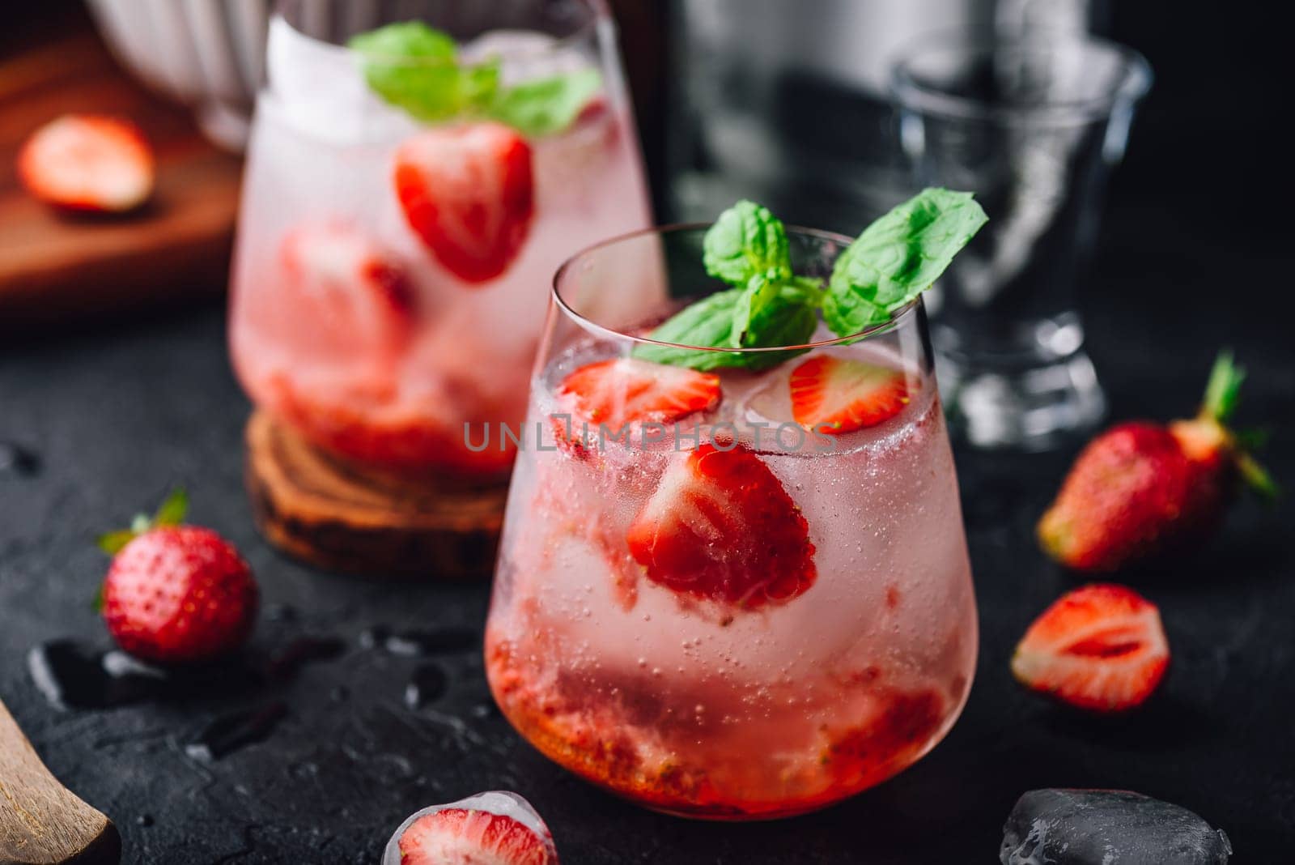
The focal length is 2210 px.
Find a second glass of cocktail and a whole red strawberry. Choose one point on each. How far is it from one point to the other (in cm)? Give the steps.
Second glass of cocktail: at (740, 517), depth ≈ 35.9 cm
Whole red strawberry: at (1152, 484), depth ≈ 46.5 cm
Gap across the image ≈ 9.1 cm
Depth gap = 46.5 - 35.9 = 10.6 cm
Distance = √(gap across the image² + depth gap²) = √(9.1² + 10.6²) = 14.0 cm
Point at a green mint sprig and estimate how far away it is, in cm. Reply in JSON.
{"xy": [802, 298], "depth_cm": 38.1}
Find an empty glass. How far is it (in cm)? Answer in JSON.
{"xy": [1035, 220], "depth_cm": 53.2}
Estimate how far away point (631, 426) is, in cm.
36.7
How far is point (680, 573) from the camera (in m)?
0.364
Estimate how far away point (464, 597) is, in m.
0.468
